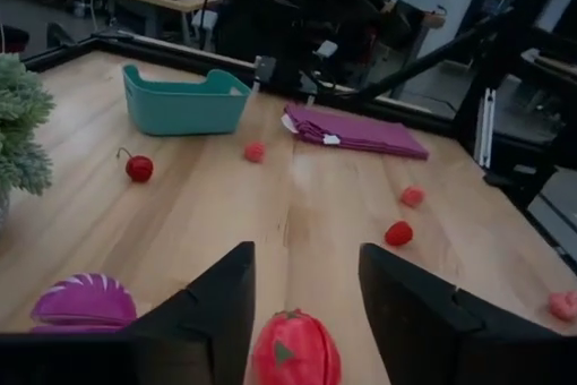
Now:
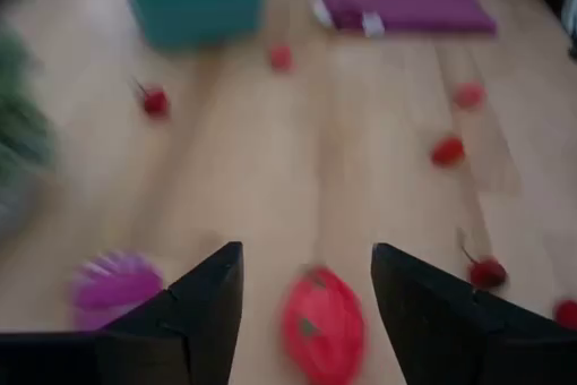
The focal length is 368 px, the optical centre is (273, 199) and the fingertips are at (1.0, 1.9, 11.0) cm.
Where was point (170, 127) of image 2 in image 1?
[150, 190]
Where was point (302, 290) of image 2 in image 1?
[279, 323]
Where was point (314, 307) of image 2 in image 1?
[292, 333]
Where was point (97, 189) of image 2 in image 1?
[72, 234]
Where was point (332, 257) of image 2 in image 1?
[302, 307]
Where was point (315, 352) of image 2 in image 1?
[291, 379]
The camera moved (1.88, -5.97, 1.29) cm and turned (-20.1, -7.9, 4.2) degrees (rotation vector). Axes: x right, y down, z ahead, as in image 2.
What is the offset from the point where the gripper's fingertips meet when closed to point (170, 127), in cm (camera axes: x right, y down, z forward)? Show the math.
Same point in image 1: (150, 190)
Lens distortion: small
Without the rotation = (150, 190) rotated by (20.1, 7.9, -4.2) degrees = (193, 65)
Disparity in y = 65 − 127 = -62 px
Pixels from centre = 65 − 199 = -134 px
Depth = (focal length × move down − pixels from centre × move ahead) ÷ disparity = (368 × (-5.97) − (-134) × 1.29) ÷ (-62) = (-2196.96 − (-172.86)) ÷ (-62) = -2024.1 ÷ (-62) = 32.6 cm
Right of the camera = (x − centre x) × depth ÷ focal length = (170 − 273) × 32.6 ÷ 368 = -9.1 cm
Down from the camera = (y − centre y) × depth ÷ focal length = (127 − 199) × 32.6 ÷ 368 = -6.4 cm
From the fingertips = (right, down, depth) − fingertips = (-9.1, -6.4, 32.6) − (1.0, 1.9, 11.0) = (-10.1, -8.3, 21.6) cm
Would the fingertips close on that exact spot? no
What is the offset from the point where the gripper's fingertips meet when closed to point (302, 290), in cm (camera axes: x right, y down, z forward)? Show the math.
Same point in image 1: (279, 323)
Lens distortion: small
Without the rotation = (279, 323) rotated by (20.1, 7.9, -4.2) degrees = (333, 188)
Disparity in y = 188 − 290 = -102 px
Pixels from centre = 188 − 199 = -11 px
Depth = (focal length × move down − pixels from centre × move ahead) ÷ disparity = (368 × (-5.97) − (-11) × 1.29) ÷ (-102) = (-2196.96 − (-14.19)) ÷ (-102) = -2182.77 ÷ (-102) = 21.4 cm
Right of the camera = (x − centre x) × depth ÷ focal length = (302 − 273) × 21.4 ÷ 368 = 1.7 cm
Down from the camera = (y − centre y) × depth ÷ focal length = (290 − 199) × 21.4 ÷ 368 = 5.3 cm
From the fingertips = (right, down, depth) − fingertips = (1.7, 5.3, 21.4) − (1.0, 1.9, 11.0) = (0.7, 3.4, 10.4) cm
Would the fingertips close on that exact spot? no
